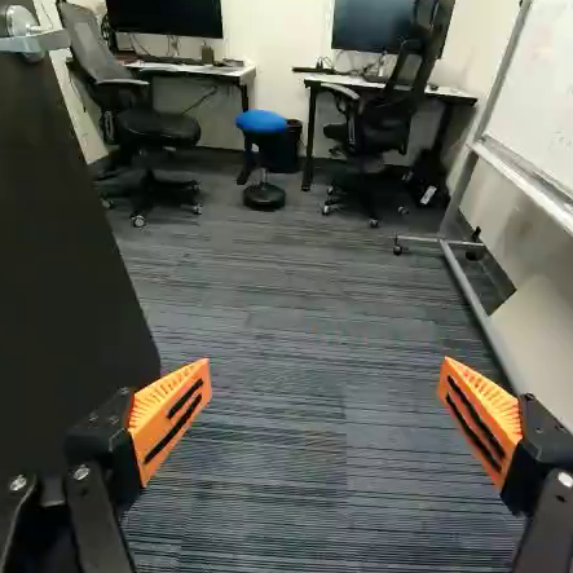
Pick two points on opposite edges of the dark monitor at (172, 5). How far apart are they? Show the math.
Physical span ≈ 79.6 cm
Edge pixels: (108, 5), (220, 5)
Span in pixels = 220 - 108 = 112 px
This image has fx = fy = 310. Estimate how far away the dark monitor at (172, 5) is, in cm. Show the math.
Distance from the camera = focal length × physical span / span in pixels = 310 × 79.6 / 112 = 220.3 cm
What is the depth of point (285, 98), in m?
2.675
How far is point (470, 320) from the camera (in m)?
1.527
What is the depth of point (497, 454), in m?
0.125
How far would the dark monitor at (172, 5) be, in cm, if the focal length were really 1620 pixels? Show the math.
Distance from the camera = focal length × physical span / span in pixels = 1620 × 79.6 / 112 = 1151.4 cm
